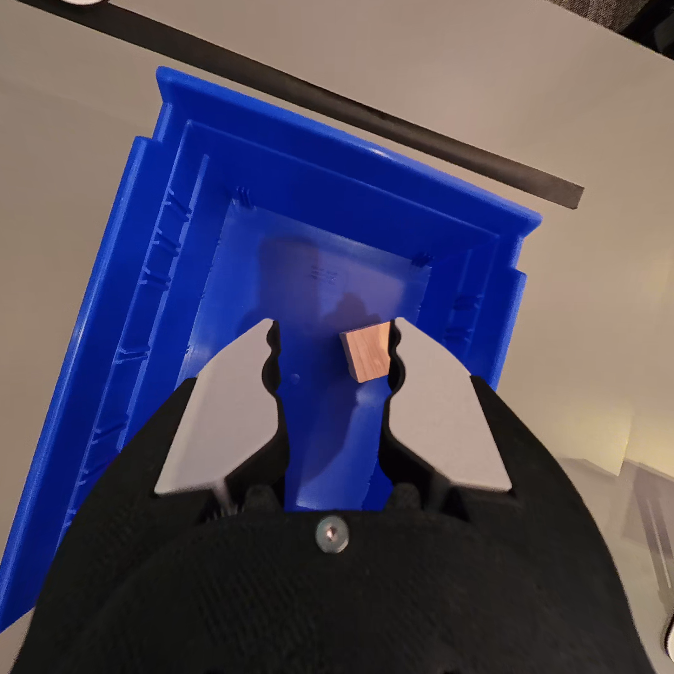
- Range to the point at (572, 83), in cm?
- About 27.5 centimeters
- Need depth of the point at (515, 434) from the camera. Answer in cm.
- About 7.4 centimeters
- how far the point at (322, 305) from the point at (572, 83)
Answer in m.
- About 0.327 meters
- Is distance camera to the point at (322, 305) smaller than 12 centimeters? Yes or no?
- No
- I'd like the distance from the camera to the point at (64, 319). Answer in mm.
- About 221 millimeters
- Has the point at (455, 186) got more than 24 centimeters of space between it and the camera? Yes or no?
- No
